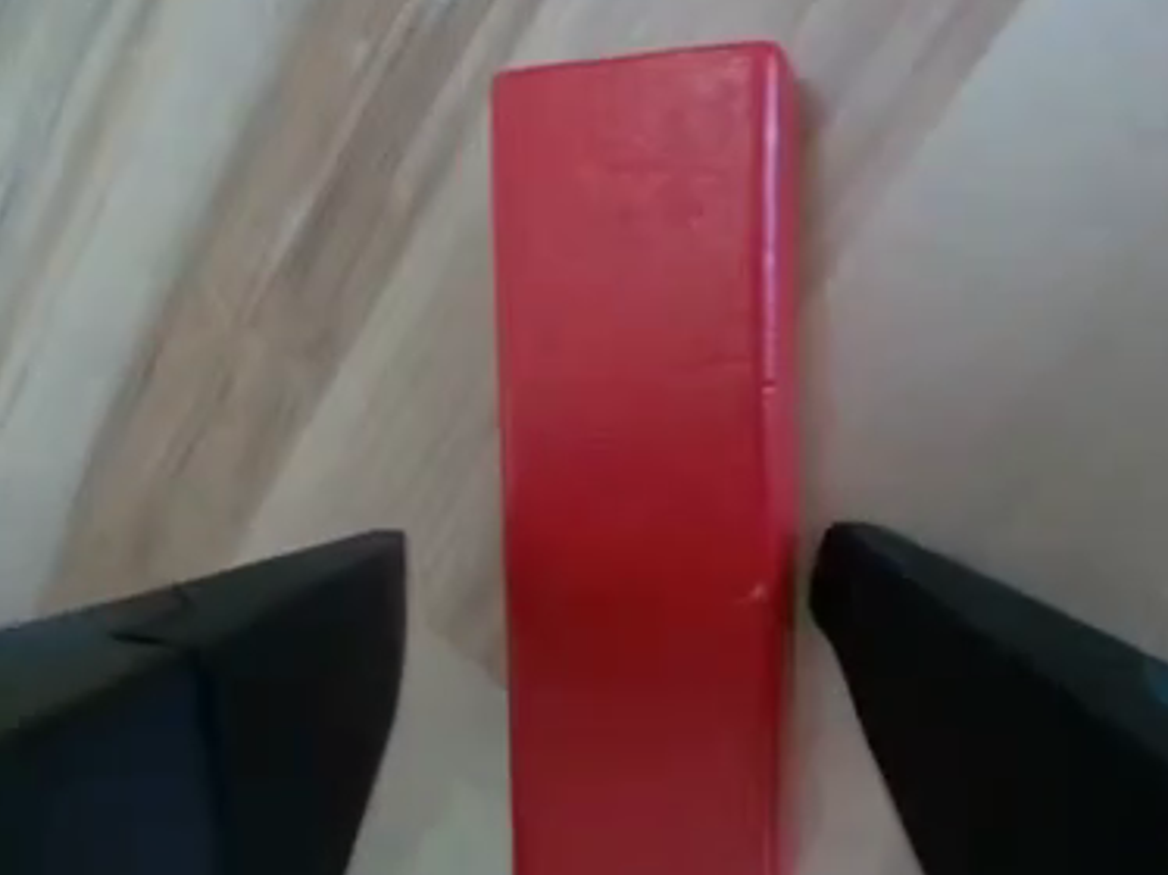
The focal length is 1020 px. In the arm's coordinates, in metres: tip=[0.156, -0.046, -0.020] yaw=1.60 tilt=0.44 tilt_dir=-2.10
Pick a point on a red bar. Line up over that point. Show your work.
Red bar: pixel (648, 482)
Going straight down, the gripper lands at: (621, 577)
Error right in the image ≈ 0.006 m
Error up in the image ≈ 0.013 m
Image right, in the arm's axes = (cos(yaw), sin(yaw)) = (cos(1.60), sin(1.60)) = (-0.029, 1.000)
Image up, in the arm's axes = (-sin(yaw), cos(yaw)) = (-1.000, -0.029)
Move = error right × image right + error up × image up = 0.006 × (-0.029, 1.000) + 0.013 × (-1.000, -0.029) = (-0.013, 0.006) m
New position = tip + move = (0.156, -0.046) + (-0.013, 0.006) = (0.143, -0.040) m
Distance to move = √((-0.013)² + 0.006²) = 0.014 m
Lined up already (within 0.02 m)? 0.014 < 0.02, so yes
